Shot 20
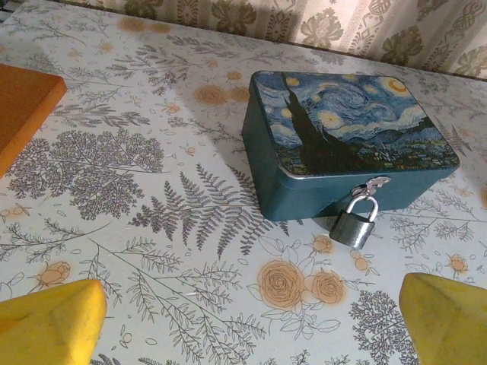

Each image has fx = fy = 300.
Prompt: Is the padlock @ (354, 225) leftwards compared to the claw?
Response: No.

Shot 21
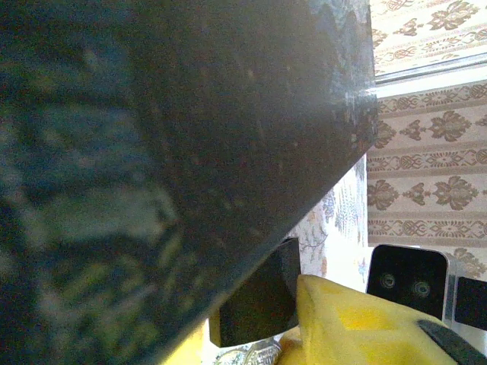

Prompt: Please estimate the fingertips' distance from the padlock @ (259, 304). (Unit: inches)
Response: From the end effector fingertips to the padlock @ (259, 304) it is 0.3 inches.

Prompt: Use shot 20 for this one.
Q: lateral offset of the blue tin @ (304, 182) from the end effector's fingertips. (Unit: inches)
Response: To be in line with the blue tin @ (304, 182), the fingertips should slide 1.7 inches to the right.

